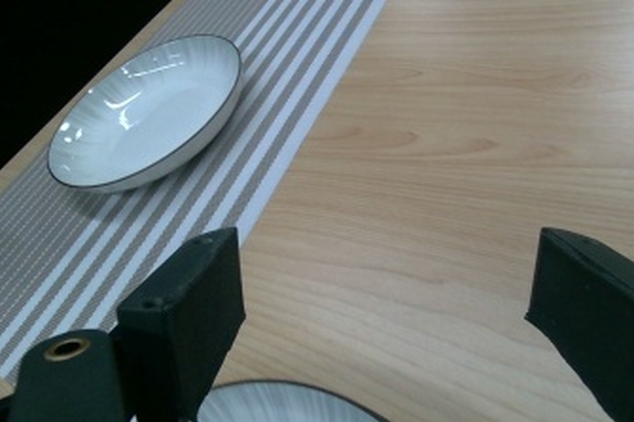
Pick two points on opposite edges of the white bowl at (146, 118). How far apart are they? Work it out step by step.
Physical size ≈ 17.4 cm
Opposite edges: (58, 180), (239, 53)
Size in pixels = √((239 - 58)² + (180 - 53)²) = 221 px
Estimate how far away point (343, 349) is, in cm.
20.1
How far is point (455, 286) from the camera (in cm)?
20.2
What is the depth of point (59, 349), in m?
0.06
